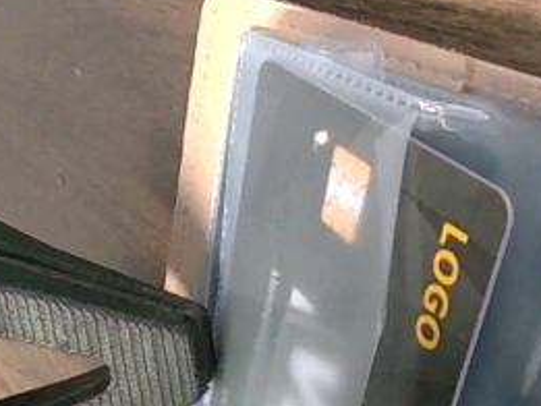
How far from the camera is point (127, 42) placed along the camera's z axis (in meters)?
0.184

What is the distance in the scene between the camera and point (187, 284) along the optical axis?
0.150 m

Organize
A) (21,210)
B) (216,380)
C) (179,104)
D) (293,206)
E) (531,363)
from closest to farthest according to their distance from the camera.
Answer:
(531,363) → (293,206) → (216,380) → (179,104) → (21,210)

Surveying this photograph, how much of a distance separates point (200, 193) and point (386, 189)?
5.1cm

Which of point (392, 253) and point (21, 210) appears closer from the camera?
point (392, 253)

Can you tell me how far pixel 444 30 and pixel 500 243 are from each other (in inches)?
1.45

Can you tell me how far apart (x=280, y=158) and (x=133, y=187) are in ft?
0.241

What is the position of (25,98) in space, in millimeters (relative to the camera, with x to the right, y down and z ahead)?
(-69, -29, 232)

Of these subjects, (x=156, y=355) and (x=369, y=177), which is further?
(x=156, y=355)

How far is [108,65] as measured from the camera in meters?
0.191

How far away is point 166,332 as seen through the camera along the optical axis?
13.4cm

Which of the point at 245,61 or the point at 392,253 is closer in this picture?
the point at 392,253

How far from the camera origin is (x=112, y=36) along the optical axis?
0.623ft

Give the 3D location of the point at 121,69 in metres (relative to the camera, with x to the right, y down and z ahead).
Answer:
(-0.034, -0.030, 0.187)

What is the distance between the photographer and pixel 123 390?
13.7cm

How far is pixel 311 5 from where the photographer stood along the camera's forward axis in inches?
5.31

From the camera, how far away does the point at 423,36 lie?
0.116 m

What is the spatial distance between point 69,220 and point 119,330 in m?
0.084

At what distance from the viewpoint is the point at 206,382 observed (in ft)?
0.453

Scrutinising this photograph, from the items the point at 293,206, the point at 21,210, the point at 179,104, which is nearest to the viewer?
the point at 293,206

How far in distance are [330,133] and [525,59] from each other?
27 mm

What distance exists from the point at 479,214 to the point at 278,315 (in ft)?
0.131

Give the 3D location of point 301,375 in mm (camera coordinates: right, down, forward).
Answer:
(5, 25, 116)
